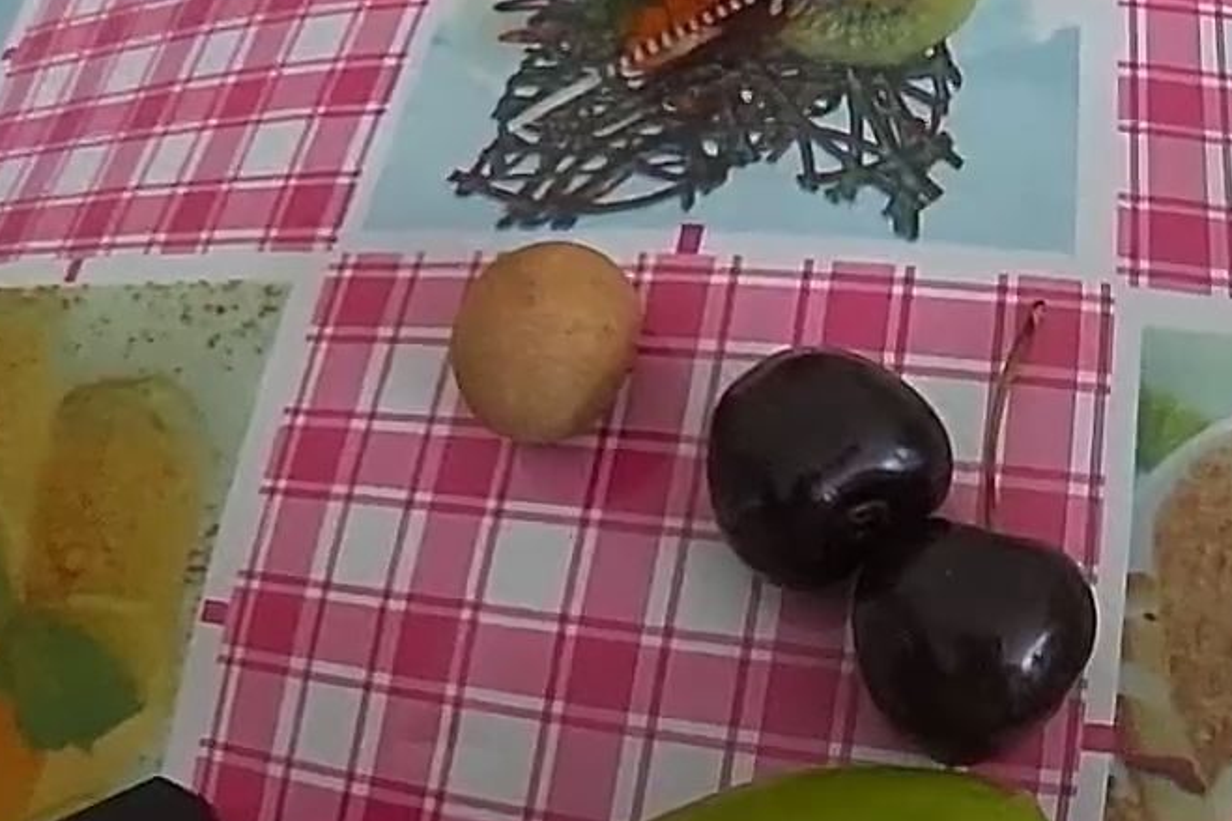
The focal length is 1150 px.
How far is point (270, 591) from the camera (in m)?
0.160
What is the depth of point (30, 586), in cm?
16.9
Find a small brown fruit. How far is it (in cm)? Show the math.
Pixel: (548, 320)
Edges: (523, 440), (563, 242)
Span in pixels = √((563 − 523)² + (440 − 242)²) = 202 px
Actual span ≈ 2.6 cm
Depth = focal length × actual span ÷ span in pixels = 1150 × 2.6 ÷ 202 = 14.8 cm
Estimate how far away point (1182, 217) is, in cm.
15.4
